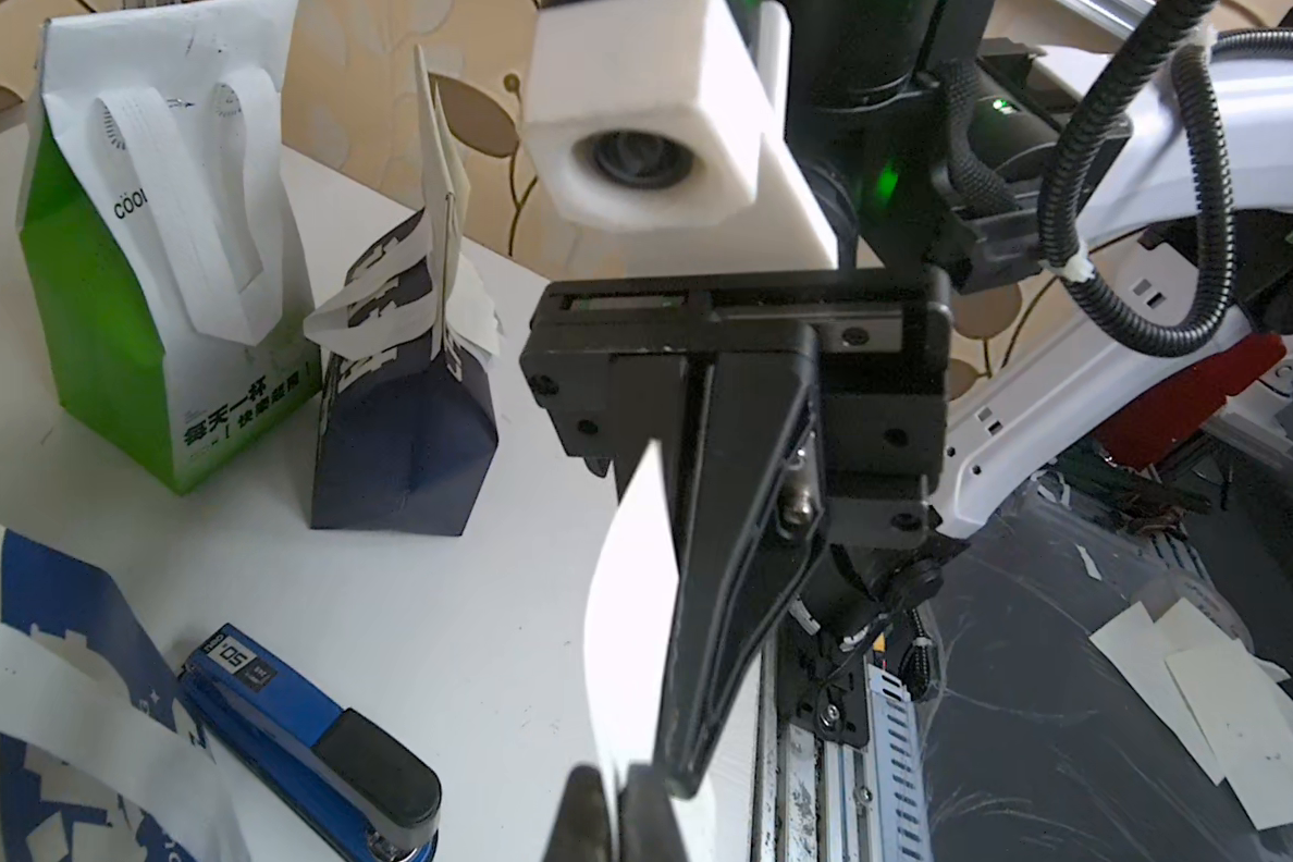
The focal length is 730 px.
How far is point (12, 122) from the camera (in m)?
0.62
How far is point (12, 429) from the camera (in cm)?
43.8
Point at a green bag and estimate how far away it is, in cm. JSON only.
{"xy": [158, 235], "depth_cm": 34.4}
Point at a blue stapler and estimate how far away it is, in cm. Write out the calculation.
Position in the image: (340, 770)
Edge pixels: (279, 792), (357, 712)
Size in pixels = sqrt((357 - 279)^2 + (792 - 712)^2) = 112 px
Actual size ≈ 5.7 cm
Depth = focal length * actual size / size in pixels = 730 * 5.7 / 112 = 37.2 cm
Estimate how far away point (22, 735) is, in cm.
19.4
